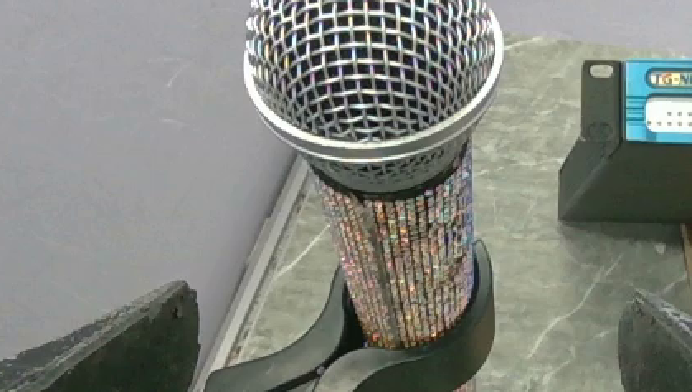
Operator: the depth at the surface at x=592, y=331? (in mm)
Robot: 555mm
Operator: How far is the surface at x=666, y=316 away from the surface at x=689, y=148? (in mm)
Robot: 258mm
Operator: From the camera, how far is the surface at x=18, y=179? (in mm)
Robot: 392mm
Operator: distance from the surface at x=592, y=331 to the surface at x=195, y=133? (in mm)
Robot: 347mm
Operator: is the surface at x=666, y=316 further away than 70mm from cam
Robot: yep
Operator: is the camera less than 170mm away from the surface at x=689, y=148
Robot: nope
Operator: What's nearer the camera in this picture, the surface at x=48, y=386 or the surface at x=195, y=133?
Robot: the surface at x=48, y=386
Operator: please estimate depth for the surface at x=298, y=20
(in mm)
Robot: 131mm
